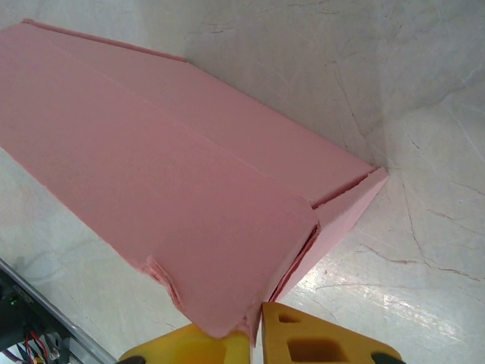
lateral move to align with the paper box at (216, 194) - left: 0.011 m
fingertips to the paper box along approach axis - 0.011 m
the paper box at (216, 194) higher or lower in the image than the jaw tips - higher
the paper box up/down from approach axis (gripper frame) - up: 0.035 m
